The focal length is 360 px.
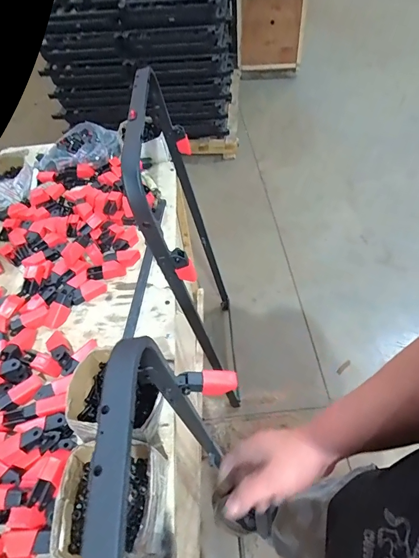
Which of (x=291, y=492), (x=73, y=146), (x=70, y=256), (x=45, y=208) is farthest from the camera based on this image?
(x=73, y=146)

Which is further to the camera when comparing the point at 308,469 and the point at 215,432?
the point at 215,432

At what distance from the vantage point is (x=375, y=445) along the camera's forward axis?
0.392 meters

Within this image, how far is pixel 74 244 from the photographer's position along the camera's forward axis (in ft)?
2.948

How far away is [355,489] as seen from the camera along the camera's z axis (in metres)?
0.551

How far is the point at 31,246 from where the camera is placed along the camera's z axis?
0.982 meters

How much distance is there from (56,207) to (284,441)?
94.3 centimetres

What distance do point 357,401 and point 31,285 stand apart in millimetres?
743

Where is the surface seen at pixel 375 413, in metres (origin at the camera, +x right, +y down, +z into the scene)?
(0.179, 0.145, 0.388)

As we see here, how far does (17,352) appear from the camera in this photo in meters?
0.727

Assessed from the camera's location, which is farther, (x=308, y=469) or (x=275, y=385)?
(x=275, y=385)

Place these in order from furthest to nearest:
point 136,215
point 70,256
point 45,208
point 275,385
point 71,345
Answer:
1. point 275,385
2. point 45,208
3. point 70,256
4. point 71,345
5. point 136,215

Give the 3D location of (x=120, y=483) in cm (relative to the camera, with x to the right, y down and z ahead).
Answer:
(-7.4, 17.0, 29.8)

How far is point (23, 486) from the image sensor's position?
56.5 cm

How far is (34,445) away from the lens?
0.601 metres

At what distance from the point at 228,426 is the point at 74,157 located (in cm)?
112.6

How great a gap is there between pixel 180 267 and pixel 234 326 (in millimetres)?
935

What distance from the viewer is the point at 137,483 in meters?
0.572

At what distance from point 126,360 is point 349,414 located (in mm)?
253

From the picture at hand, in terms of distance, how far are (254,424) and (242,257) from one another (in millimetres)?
942

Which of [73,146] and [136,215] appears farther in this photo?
[73,146]

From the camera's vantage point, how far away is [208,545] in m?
1.133

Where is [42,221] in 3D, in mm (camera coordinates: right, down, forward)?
(-476, -165, 1024)
